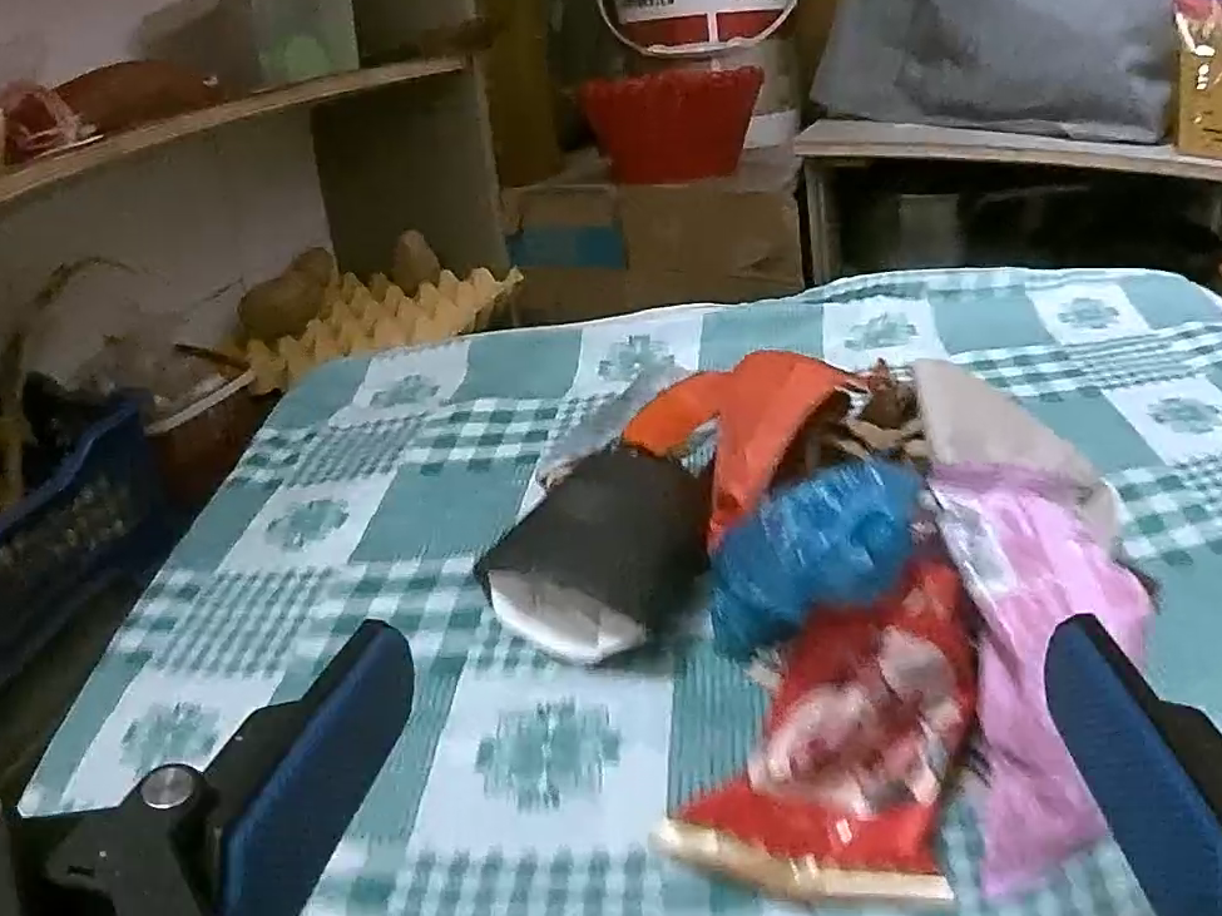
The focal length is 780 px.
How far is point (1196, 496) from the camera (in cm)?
31.4
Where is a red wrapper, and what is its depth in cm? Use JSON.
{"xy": [850, 741], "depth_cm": 18.6}
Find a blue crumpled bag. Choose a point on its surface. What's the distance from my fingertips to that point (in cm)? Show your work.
Where the fingertips would meet: at (722, 613), depth ~ 13.1 cm
Blue crumpled bag: at (826, 540), depth ~ 16.4 cm
Ahead = object depth - fingertip depth = 16.4 - 13.1 = 3.3 cm
Right of the fingertips ~ 2.2 cm
Down from the fingertips ~ -0.7 cm
Total distance = sqrt(ahead**2 + right**2 + down**2) = sqrt(3.3**2 + 2.2**2 + (-0.7)**2) = 4.0 cm
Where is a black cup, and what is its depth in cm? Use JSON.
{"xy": [598, 564], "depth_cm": 25.2}
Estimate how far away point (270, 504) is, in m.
0.375
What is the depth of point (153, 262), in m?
0.634
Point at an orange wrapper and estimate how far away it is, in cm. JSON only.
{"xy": [761, 415], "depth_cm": 31.0}
